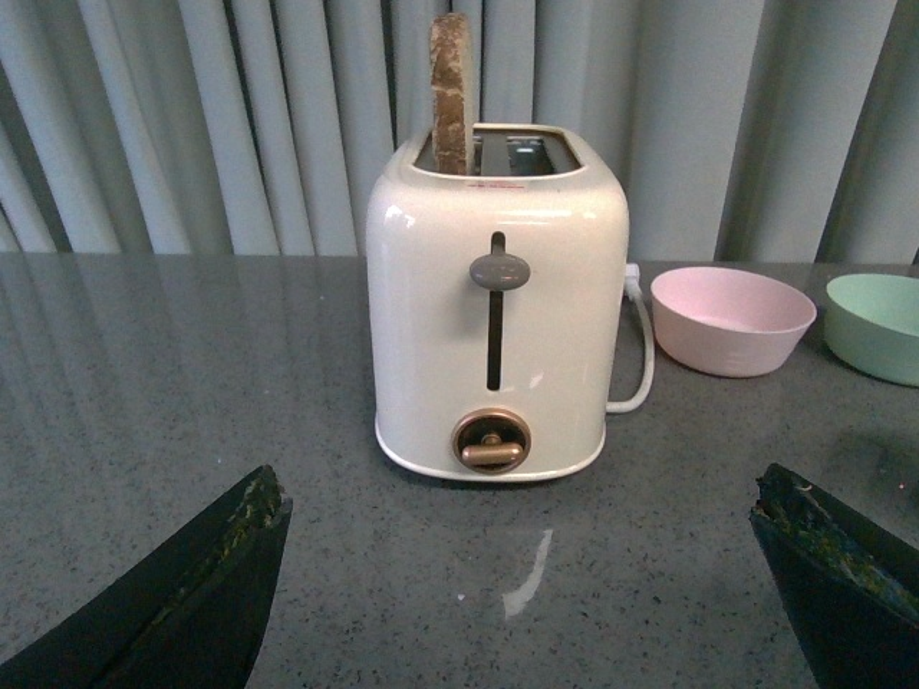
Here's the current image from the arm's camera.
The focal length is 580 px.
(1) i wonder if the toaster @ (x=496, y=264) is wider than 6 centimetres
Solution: Yes
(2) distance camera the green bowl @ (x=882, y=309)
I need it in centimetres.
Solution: Approximately 47.5 centimetres
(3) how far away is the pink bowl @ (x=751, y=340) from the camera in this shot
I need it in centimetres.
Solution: Approximately 38.6 centimetres
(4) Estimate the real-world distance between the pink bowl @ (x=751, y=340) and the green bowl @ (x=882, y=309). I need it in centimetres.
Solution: Approximately 18.2 centimetres
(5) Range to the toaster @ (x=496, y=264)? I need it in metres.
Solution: Approximately 0.222 metres
